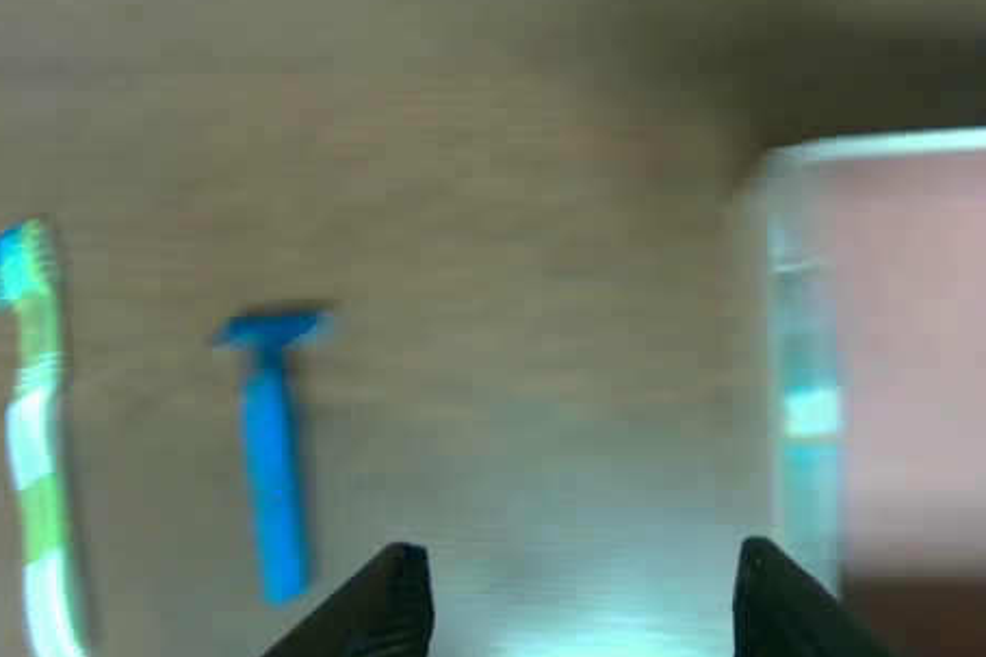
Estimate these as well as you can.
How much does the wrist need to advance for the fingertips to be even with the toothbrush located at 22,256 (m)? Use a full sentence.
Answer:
Looking down the gripper's axis, the fingertips are behind the toothbrush located at 22,256 by 0.214m.
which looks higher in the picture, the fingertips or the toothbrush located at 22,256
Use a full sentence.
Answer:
In the picture, the toothbrush located at 22,256 appears higher than the fingertips.
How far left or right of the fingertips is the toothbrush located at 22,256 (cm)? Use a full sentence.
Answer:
I need to move sideways to line up with the toothbrush located at 22,256, and the move is 23.5cm left.
